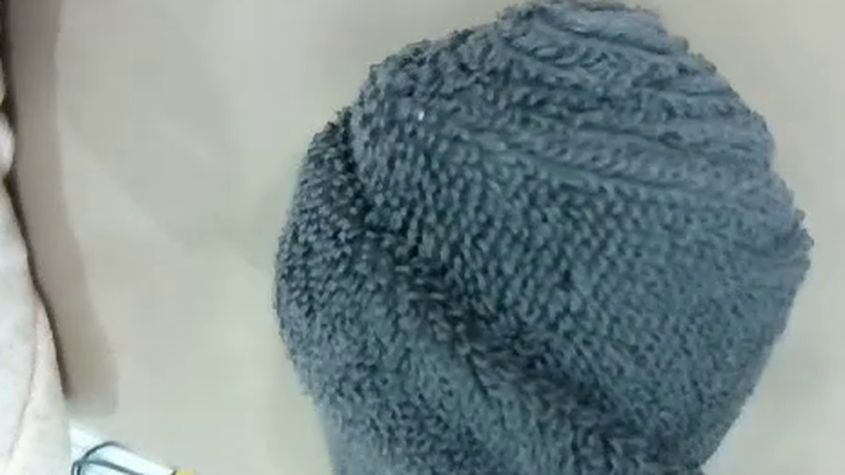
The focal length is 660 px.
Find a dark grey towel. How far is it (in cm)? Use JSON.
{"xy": [541, 330], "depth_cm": 8.3}
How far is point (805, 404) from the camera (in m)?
0.166
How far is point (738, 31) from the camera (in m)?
0.118
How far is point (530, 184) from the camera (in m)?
0.077
